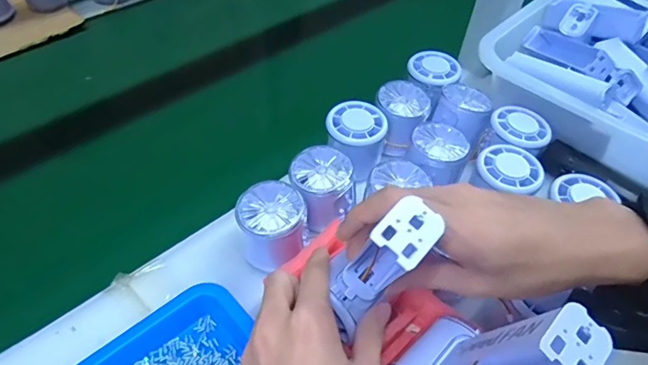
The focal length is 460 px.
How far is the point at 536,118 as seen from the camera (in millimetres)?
453

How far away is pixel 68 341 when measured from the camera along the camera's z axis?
1.149 feet

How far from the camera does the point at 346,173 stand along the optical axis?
0.40 metres

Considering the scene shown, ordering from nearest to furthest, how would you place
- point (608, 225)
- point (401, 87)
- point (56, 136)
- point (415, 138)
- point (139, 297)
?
1. point (608, 225)
2. point (139, 297)
3. point (415, 138)
4. point (401, 87)
5. point (56, 136)

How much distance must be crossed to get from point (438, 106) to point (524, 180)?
0.11 m

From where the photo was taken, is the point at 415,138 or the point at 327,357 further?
the point at 415,138

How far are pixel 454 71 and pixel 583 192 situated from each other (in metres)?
0.18

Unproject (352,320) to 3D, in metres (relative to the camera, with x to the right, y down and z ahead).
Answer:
(0.019, 0.090, 0.304)

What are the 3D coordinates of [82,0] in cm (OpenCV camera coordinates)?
(-34.3, -25.8, 66.0)

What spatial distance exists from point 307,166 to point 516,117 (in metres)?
0.21

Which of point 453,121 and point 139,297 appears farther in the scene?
point 453,121

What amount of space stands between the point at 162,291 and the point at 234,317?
0.07 metres

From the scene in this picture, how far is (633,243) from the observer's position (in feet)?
0.88

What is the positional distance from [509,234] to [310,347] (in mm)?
128

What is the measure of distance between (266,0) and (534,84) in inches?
21.97

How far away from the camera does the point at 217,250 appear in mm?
397

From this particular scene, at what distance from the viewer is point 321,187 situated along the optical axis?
15.41 inches

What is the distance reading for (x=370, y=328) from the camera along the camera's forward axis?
0.958 ft

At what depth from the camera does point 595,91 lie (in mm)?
431

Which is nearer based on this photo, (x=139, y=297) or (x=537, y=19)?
(x=139, y=297)

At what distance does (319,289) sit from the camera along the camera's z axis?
10.72 inches

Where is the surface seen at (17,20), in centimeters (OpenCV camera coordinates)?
(-40.9, -21.6, 62.0)

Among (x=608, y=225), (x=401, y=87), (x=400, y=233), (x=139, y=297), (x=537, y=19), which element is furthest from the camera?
(x=537, y=19)
